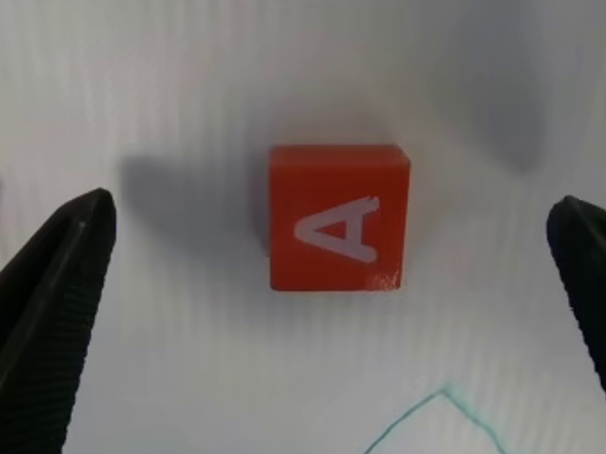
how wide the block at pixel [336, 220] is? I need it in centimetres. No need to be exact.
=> 3 centimetres
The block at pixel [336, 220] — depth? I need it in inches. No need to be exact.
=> 5 inches
